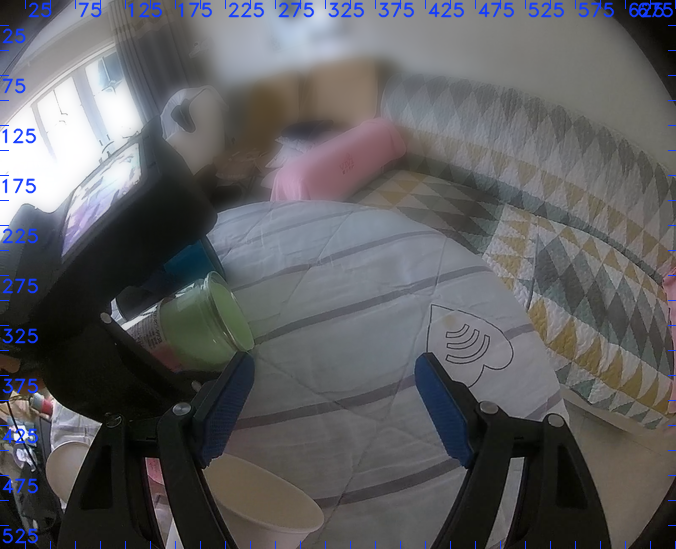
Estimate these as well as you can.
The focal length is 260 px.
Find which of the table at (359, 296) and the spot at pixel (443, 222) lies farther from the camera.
spot at pixel (443, 222)
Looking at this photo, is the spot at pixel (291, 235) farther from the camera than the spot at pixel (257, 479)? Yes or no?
Yes
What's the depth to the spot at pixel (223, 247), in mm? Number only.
274
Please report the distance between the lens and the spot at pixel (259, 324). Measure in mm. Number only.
197
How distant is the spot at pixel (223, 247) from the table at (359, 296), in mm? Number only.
173
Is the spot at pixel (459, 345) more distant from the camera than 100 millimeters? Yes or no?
Yes
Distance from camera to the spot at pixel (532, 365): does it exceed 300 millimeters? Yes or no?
No
